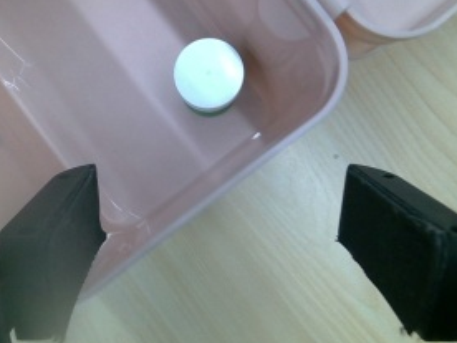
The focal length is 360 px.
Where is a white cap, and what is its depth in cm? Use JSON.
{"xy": [209, 73], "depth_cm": 20.5}
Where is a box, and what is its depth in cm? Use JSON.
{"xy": [45, 73], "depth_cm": 26.6}
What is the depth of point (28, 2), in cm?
26.6
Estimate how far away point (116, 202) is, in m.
0.27
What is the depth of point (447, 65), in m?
0.26
